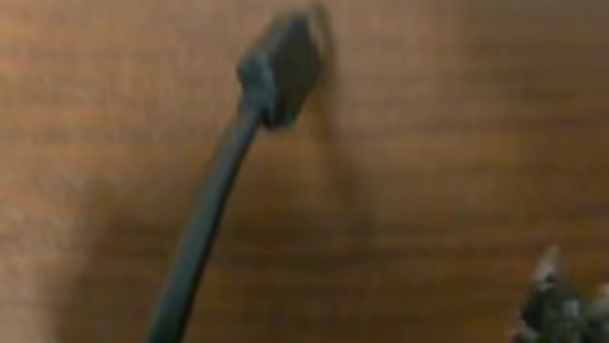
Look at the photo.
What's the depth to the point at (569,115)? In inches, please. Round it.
6 inches
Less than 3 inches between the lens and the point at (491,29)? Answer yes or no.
No
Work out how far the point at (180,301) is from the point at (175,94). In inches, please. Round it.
2 inches
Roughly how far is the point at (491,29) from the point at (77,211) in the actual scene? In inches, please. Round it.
4 inches
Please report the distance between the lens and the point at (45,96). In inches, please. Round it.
6 inches
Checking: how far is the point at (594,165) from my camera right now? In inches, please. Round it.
6 inches
